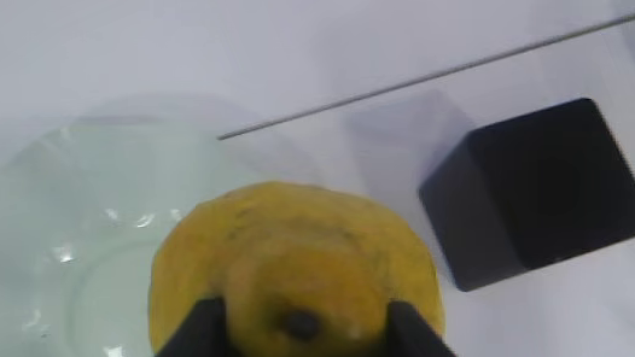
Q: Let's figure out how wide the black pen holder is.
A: 75 millimeters.
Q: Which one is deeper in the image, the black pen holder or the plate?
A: The plate.
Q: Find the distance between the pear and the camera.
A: 104 millimeters.
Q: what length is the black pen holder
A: 117 millimeters.
